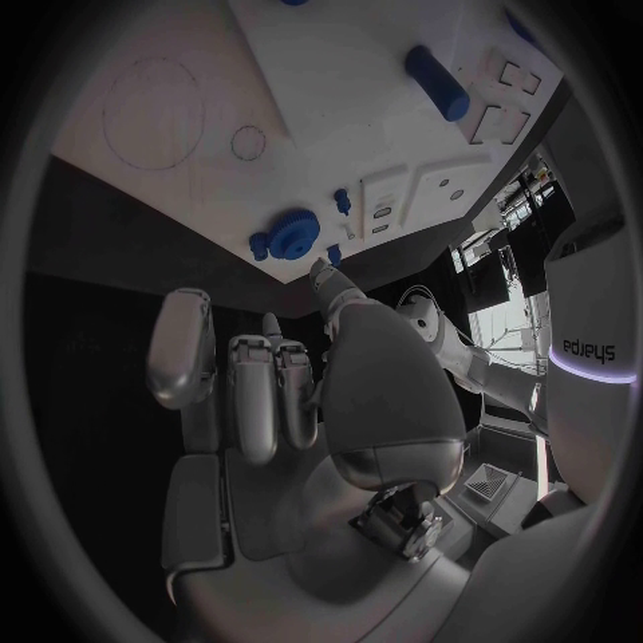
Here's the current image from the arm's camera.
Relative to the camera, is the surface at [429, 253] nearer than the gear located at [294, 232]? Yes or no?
No
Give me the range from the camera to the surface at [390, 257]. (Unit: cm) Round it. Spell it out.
Forty centimetres
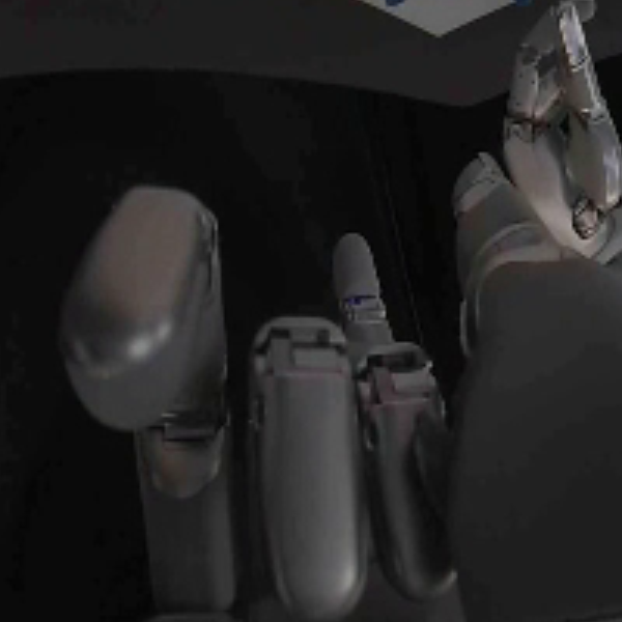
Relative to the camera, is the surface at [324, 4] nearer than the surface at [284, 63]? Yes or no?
Yes
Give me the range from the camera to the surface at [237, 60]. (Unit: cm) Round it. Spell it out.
Thirty-eight centimetres
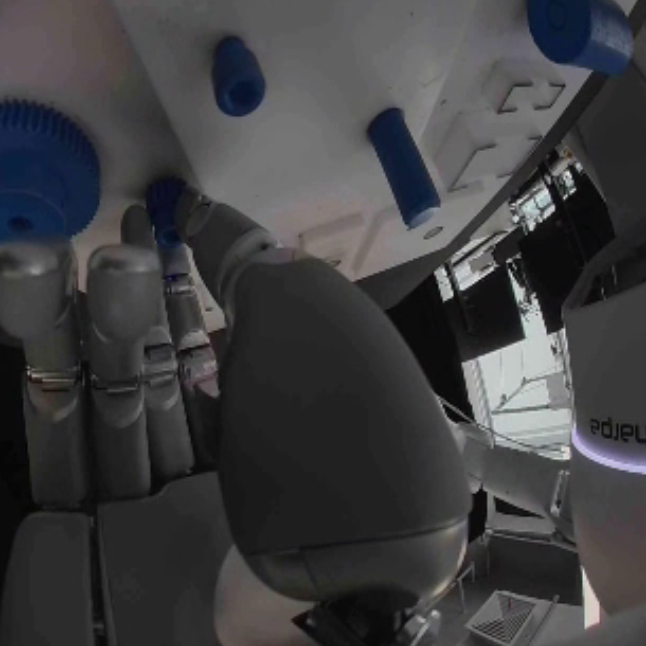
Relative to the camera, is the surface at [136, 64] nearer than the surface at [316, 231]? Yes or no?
Yes
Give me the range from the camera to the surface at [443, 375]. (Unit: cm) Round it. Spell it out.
One hundred fifty-five centimetres
